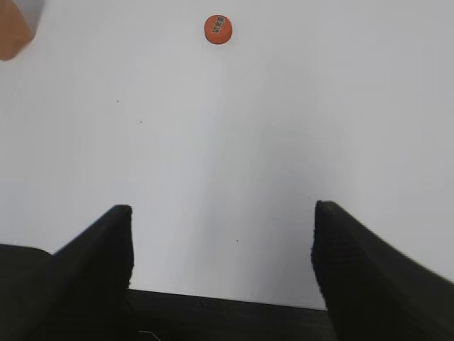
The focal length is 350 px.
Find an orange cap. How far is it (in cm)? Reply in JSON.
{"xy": [218, 25], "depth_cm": 35.1}
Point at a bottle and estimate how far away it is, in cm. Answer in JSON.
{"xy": [16, 35], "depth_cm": 34.6}
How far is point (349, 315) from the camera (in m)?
0.093
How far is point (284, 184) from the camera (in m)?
0.312
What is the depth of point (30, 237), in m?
0.292
